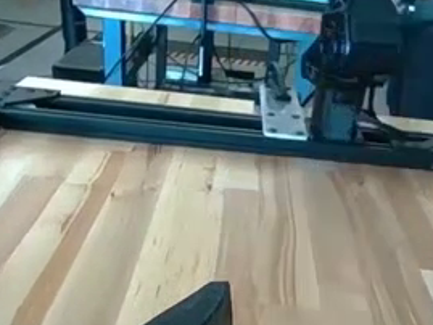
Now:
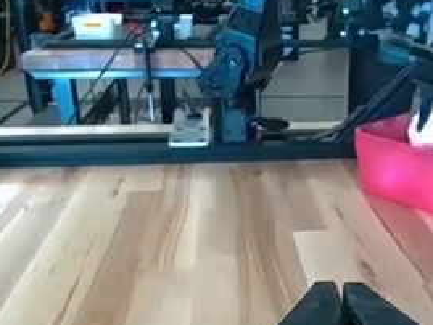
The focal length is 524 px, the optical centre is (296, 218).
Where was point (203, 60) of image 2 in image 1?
[263, 18]
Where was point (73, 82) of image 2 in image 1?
[122, 24]
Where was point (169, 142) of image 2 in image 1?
[263, 130]
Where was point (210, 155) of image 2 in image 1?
[306, 150]
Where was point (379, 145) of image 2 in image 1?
out of view
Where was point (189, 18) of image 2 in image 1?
out of view
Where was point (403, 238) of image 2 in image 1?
out of view
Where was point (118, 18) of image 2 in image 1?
out of view
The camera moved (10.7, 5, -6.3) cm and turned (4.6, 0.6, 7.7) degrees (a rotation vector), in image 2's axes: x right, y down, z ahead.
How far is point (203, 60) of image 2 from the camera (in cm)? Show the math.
In image 1: (263, 18)
Lens distortion: small
Corrected for the turn = (263, 18) rotated by (-4.6, -0.6, -7.7) degrees = (235, 71)
Parallax in x = 235 - 203 = 32 px
Pixels from centre = 235 - 296 = -61 px
Depth = (focal length * move right - pixels from centre * move ahead) / parallax = (524 * 10.7 - (-61) * (-6.3)) / 32 = (5606.8 - 384.3) / 32 = 5222.5 / 32 = 163.2 cm
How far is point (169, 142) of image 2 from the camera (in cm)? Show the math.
In image 1: (263, 130)
Lens distortion: small
Corrected for the turn = (263, 130) rotated by (-4.6, -0.6, -7.7) degrees = (249, 178)
Parallax in x = 249 - 169 = 80 px
Pixels from centre = 249 - 296 = -47 px
Depth = (focal length * move right - pixels from centre * move ahead) / parallax = (524 * 10.7 - (-47) * (-6.3)) / 80 = (5606.8 - 296.1) / 80 = 5310.7 / 80 = 66.4 cm
